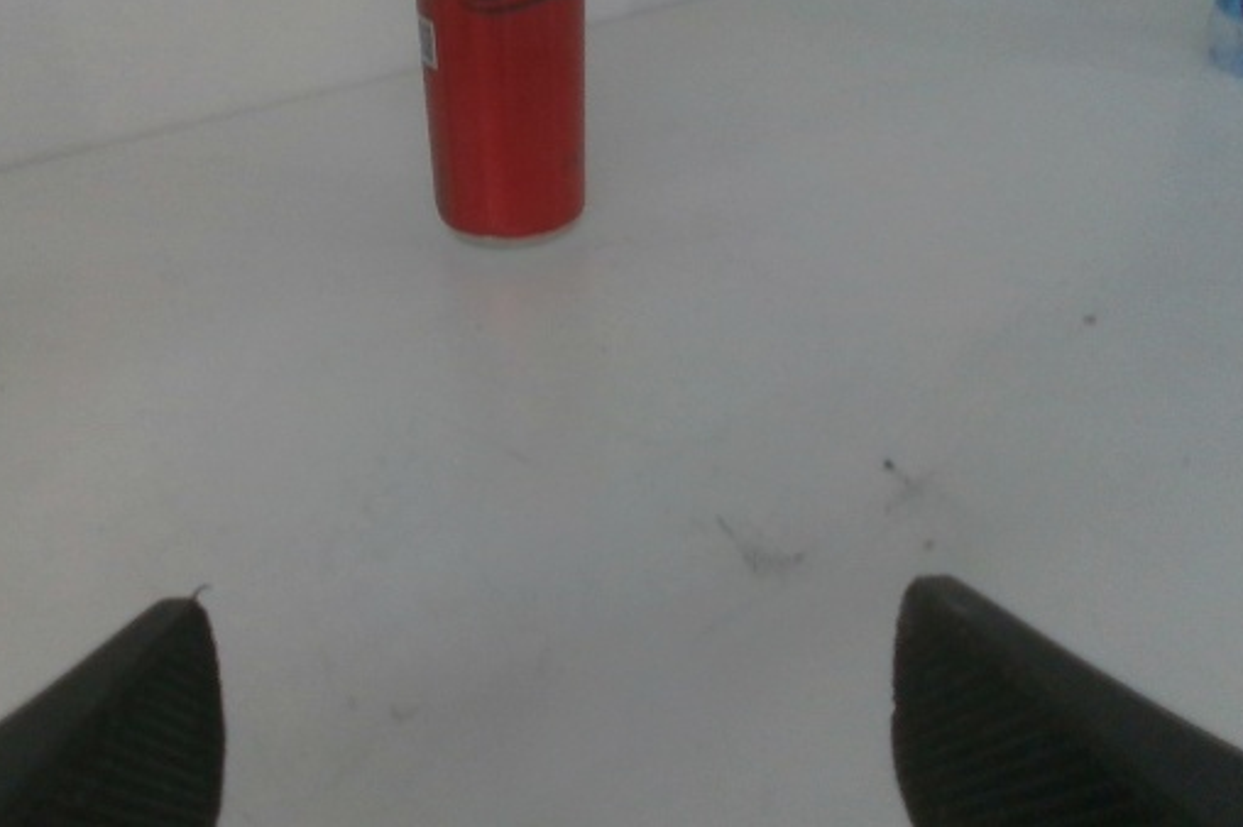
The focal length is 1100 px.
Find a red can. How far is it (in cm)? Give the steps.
Position in the image: (502, 15)
Edge pixels: (426, 94), (583, 94)
Apparent size = 583 − 426 = 157 px
Real size ≈ 5.3 cm
Distance from the camera = focal length × real size ÷ apparent size = 1100 × 5.3 ÷ 157 = 37.1 cm
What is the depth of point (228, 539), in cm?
28.7
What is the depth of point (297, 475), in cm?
30.6
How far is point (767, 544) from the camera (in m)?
0.275
